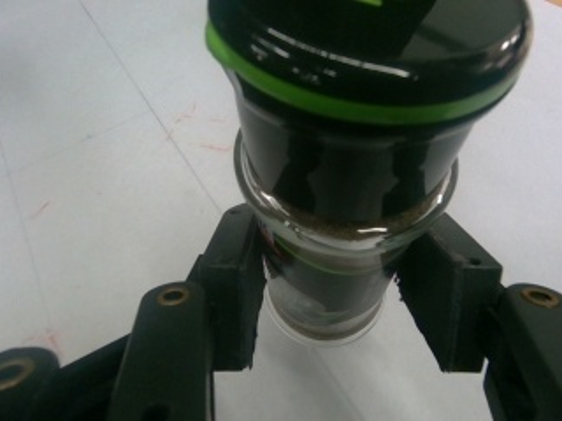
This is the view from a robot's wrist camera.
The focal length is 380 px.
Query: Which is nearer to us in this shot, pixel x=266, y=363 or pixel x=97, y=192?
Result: Pretty sure it's pixel x=266, y=363.
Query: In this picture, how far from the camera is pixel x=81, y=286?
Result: Roughly 184 mm.
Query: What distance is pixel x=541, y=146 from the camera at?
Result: Maybe 202 mm.
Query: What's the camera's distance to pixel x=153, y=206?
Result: Around 207 mm.
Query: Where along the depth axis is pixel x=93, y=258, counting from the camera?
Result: Maybe 192 mm.
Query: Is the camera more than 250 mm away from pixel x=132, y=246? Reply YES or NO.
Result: NO.
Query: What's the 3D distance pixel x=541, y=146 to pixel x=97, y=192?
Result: They're about 247 mm apart.
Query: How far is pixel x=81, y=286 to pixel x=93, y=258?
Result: Approximately 15 mm.
